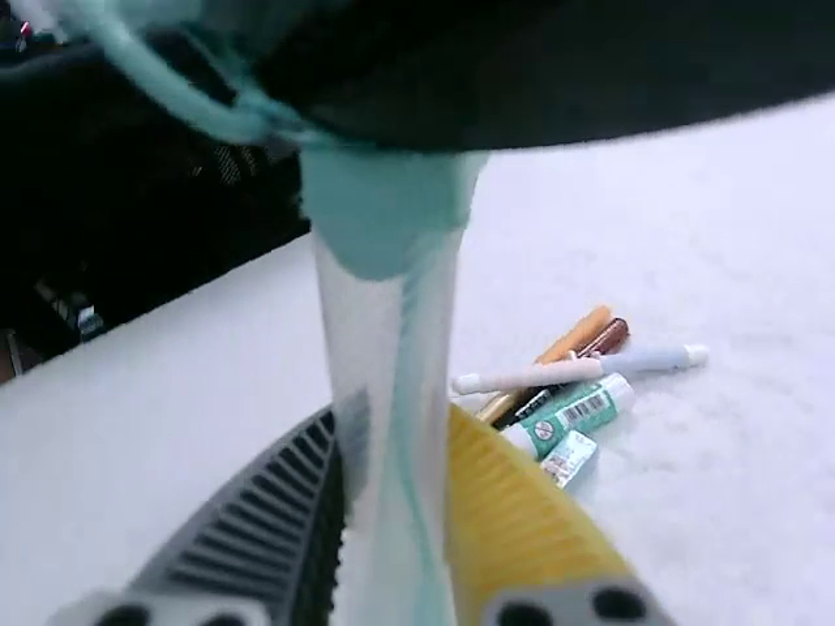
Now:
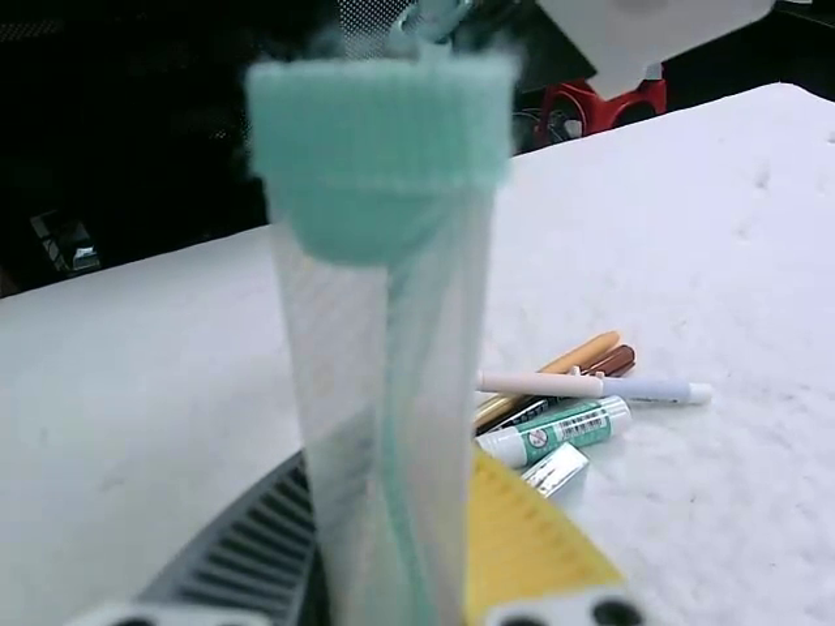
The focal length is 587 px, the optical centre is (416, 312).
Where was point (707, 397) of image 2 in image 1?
[706, 357]
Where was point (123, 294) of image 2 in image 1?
[127, 357]
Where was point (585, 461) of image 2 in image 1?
[593, 445]
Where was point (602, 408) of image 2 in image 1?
[602, 389]
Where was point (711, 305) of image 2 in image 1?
[698, 262]
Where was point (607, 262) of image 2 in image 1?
[589, 237]
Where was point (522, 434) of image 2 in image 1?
[528, 430]
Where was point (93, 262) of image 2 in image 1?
[98, 323]
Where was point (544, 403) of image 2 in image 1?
[546, 393]
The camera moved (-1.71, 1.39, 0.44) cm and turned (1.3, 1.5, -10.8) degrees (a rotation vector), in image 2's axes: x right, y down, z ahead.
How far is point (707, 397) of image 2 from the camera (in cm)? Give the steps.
Same point in image 1: (706, 357)
Lens distortion: small
Without the rotation = (706, 357) rotated by (-1.3, -1.5, 10.8) degrees = (673, 421)
Shift in x = 673 − 707 = -34 px
Pixels from centre = 673 − 416 = 257 px
Depth = (focal length × move right − pixels from centre × move ahead) ÷ shift = (587 × (-1.71) − 257 × 0.44) ÷ (-34) = (-1003.77 − 113.08) ÷ (-34) = -1116.85 ÷ (-34) = 32.8 cm
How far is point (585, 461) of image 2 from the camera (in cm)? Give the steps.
Same point in image 1: (593, 445)
Lens distortion: small
Without the rotation = (593, 445) rotated by (-1.3, -1.5, 10.8) degrees = (548, 487)
Shift in x = 548 − 585 = -37 px
Pixels from centre = 548 − 416 = 132 px
Depth = (focal length × move right − pixels from centre × move ahead) ÷ shift = (587 × (-1.71) − 132 × 0.44) ÷ (-37) = (-1003.77 − 58.08) ÷ (-37) = -1061.85 ÷ (-37) = 28.7 cm
